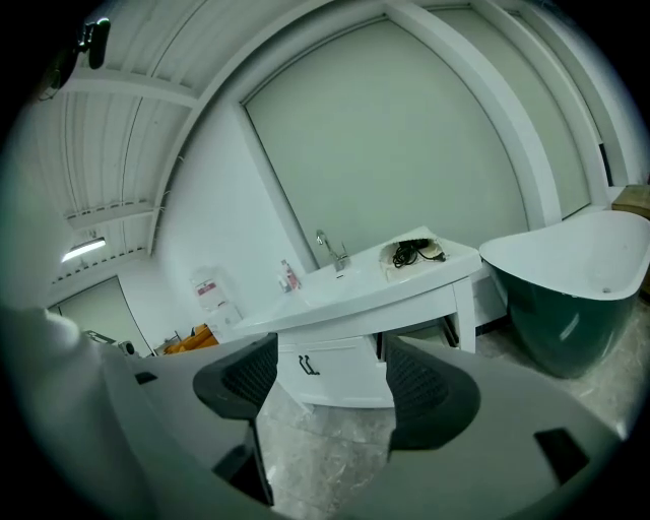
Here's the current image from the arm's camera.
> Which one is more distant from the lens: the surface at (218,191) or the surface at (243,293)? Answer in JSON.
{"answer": "surface at (243,293)"}
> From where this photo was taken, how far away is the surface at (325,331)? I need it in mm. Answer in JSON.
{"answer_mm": 485}
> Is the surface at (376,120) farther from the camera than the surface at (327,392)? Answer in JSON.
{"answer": true}
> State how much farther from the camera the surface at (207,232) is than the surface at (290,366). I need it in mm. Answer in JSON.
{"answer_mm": 660}
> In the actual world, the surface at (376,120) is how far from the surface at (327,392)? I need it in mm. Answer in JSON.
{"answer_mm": 1551}
